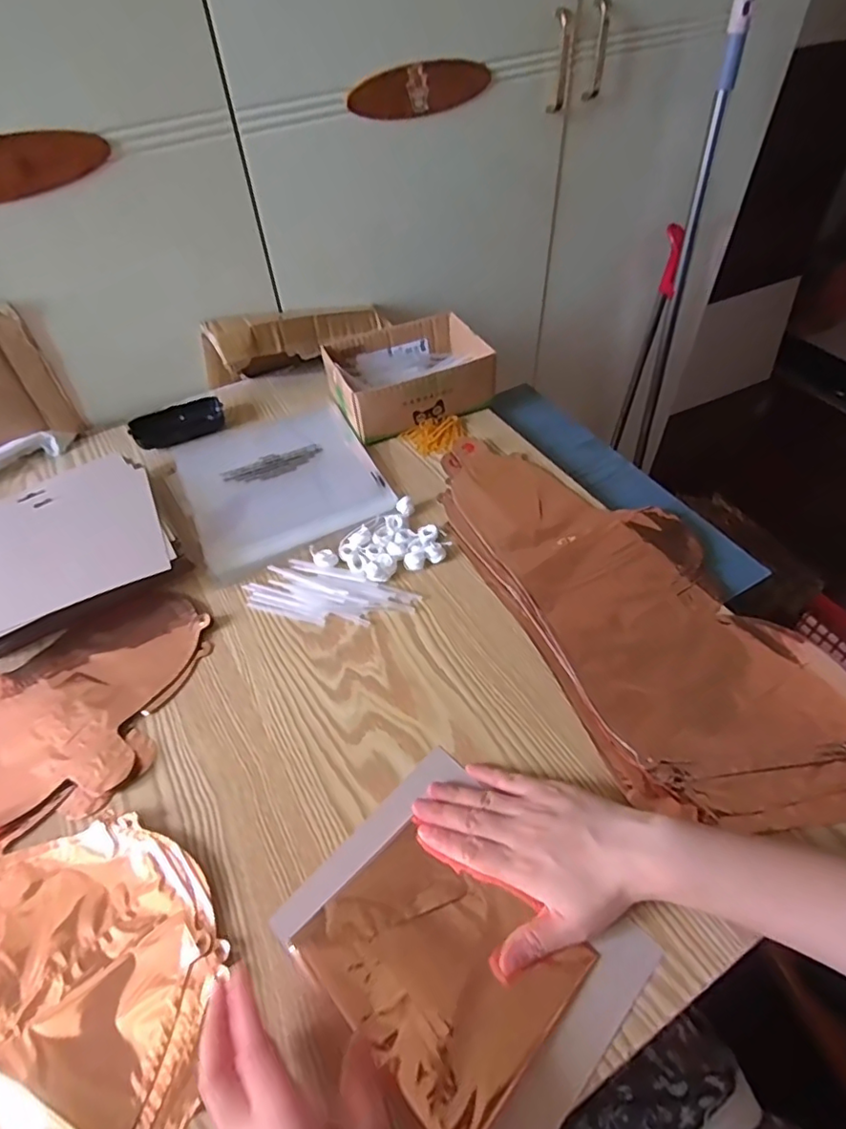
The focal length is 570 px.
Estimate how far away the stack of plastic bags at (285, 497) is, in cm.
63.6
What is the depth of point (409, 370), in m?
0.679
